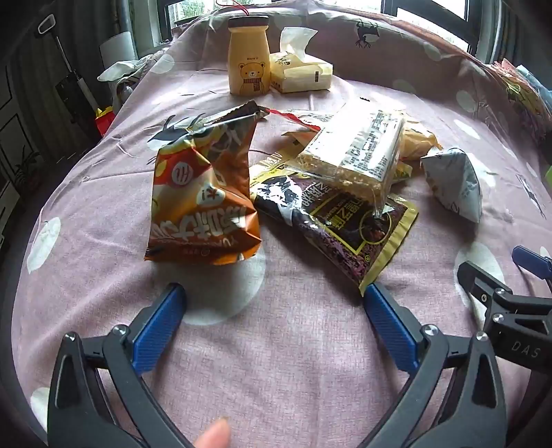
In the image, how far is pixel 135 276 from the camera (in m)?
0.105

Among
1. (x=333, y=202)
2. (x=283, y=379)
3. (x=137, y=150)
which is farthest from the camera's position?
(x=137, y=150)

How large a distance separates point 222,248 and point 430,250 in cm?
13.5

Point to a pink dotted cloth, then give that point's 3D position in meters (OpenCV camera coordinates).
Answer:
(293,345), at (0.008, 0.056, 0.087)

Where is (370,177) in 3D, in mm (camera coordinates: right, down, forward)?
(52, -26, 108)

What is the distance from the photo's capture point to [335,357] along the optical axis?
0.082 m

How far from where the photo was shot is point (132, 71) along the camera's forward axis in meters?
0.383

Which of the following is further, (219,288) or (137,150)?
(137,150)

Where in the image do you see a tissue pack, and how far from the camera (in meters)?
[300, 71], 0.257 meters

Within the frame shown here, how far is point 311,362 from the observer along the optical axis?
0.081 m

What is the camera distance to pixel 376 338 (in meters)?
0.086

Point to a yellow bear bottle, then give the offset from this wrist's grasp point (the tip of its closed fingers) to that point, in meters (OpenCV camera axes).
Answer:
(249, 57), offset (-0.040, -0.280, 0.105)

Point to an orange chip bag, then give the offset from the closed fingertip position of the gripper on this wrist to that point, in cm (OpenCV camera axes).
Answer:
(204, 193), offset (-3.4, -5.0, -3.6)

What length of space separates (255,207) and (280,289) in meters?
0.058

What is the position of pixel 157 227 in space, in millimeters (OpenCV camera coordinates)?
(-63, 1, 99)

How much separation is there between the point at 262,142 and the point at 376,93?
0.933ft

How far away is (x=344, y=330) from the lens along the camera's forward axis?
0.091m

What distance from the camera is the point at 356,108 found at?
0.147 metres

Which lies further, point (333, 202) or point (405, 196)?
point (405, 196)

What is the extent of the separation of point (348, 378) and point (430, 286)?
0.075 m

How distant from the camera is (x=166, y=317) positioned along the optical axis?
8.2 cm
